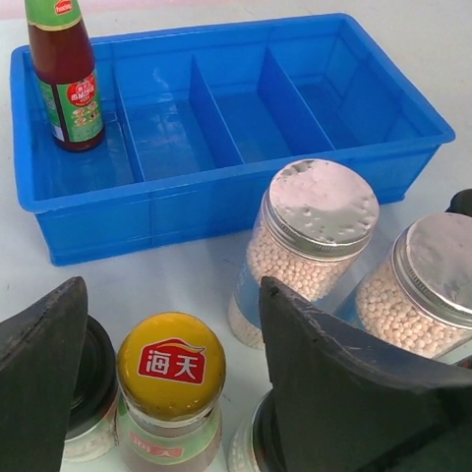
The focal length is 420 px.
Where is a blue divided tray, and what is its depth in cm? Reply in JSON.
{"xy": [240, 97], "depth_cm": 48.1}
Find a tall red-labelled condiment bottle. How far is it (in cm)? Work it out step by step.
Pixel: (60, 43)
Opposite edges: (38, 78), (94, 68)
Apparent size = sqrt((94 - 38)^2 + (78 - 68)^2) = 57 px
Actual size ≈ 4.7 cm
Distance from the camera = focal length * actual size / apparent size = 420 * 4.7 / 57 = 34.6 cm
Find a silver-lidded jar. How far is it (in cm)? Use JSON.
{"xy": [445, 287], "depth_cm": 19.0}
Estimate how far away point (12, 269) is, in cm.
35.2
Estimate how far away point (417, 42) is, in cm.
57.2
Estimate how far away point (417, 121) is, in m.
0.368
